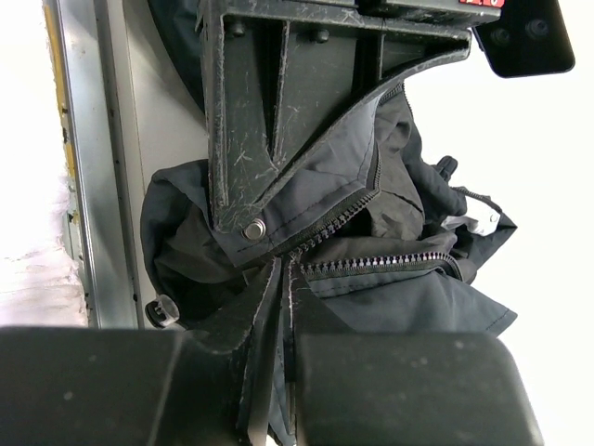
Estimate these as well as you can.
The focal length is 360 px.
the surface at (32,290) depth (from camera):
17 cm
the surface at (392,21) depth (from camera):
12 cm
the surface at (474,120) depth (from camera):
75 cm
